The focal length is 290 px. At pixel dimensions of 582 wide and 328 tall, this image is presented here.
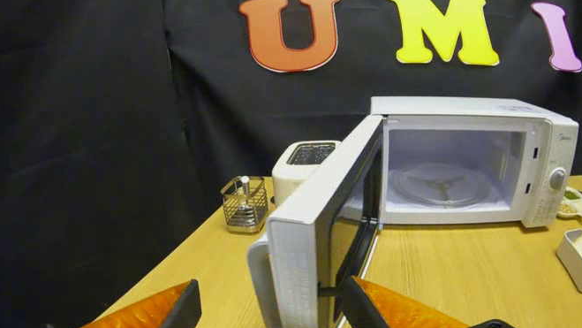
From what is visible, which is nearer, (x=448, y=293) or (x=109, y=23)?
(x=448, y=293)

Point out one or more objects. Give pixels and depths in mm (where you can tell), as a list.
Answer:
- turntable (443, 183): 543 mm
- white dish (576, 260)
- wooden table (466, 285): 319 mm
- microwave door (325, 246)
- little wire basket (245, 204)
- toaster (305, 163): 474 mm

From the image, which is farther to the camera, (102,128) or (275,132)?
(275,132)

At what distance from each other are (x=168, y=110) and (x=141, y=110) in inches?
3.48

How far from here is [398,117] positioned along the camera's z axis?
409 mm

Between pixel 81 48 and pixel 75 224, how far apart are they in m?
0.561

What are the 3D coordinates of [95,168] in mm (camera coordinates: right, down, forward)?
(-539, 13, 648)

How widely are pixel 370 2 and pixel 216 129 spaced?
0.662m

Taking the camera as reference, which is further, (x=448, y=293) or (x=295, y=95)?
(x=295, y=95)

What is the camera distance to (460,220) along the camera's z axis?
0.456 metres

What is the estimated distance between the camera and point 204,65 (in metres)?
0.787

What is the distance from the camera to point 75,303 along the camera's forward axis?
59.0cm

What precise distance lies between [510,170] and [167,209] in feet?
3.059

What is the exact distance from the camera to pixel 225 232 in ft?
1.745

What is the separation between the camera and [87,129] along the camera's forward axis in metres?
0.616

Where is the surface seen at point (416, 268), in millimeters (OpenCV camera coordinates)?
(197, 182, 381)

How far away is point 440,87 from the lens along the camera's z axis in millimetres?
735

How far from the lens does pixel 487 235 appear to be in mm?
419
